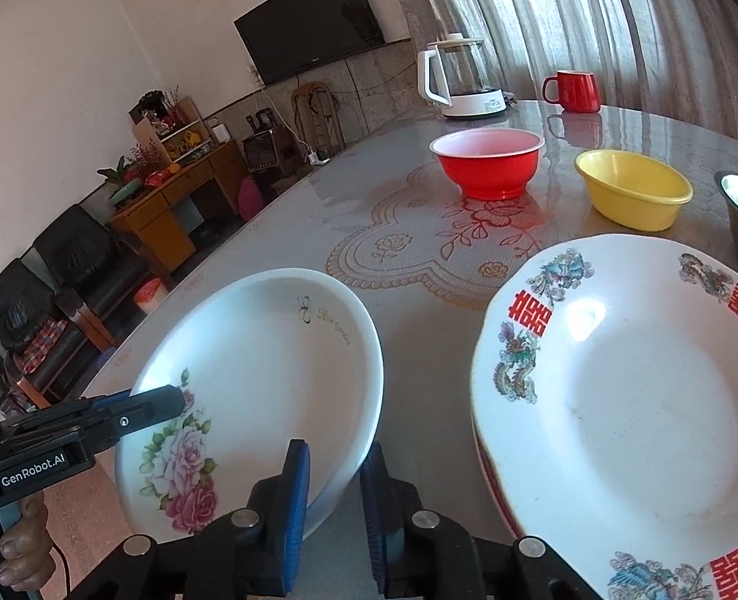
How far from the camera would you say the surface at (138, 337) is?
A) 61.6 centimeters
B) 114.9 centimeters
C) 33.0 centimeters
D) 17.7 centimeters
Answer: C
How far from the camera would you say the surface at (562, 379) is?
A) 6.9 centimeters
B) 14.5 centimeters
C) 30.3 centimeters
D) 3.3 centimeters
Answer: B
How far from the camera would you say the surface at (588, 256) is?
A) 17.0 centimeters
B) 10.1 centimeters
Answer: A
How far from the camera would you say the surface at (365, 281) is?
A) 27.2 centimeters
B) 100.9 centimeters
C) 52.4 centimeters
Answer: A
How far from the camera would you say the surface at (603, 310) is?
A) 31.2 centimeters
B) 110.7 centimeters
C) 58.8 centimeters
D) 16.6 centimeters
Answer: D
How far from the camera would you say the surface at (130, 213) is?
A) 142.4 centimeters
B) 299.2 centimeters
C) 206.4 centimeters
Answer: C
